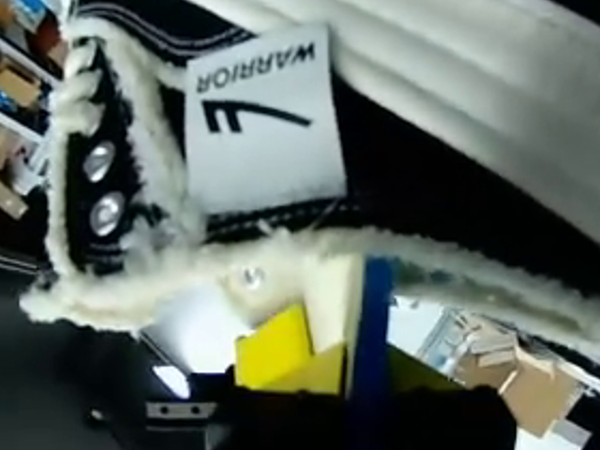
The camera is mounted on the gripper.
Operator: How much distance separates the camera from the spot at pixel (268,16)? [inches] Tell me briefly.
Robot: The distance between the lens and the spot at pixel (268,16) is 3.7 inches.
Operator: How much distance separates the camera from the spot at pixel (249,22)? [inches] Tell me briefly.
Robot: The distance between the lens and the spot at pixel (249,22) is 3.8 inches.
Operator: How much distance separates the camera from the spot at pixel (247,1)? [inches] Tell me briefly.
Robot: The distance between the lens and the spot at pixel (247,1) is 3.8 inches.
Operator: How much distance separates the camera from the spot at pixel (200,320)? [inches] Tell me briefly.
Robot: The distance between the lens and the spot at pixel (200,320) is 151.6 inches.
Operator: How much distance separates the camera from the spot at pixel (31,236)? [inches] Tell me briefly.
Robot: The distance between the lens and the spot at pixel (31,236) is 140.8 inches.
